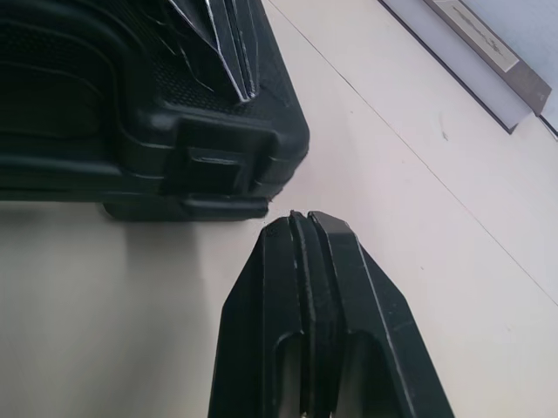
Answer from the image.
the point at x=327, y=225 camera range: 8 centimetres
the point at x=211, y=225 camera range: 15 centimetres
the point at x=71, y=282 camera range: 11 centimetres
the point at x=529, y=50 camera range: 50 centimetres
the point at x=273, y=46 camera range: 12 centimetres
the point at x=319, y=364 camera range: 6 centimetres
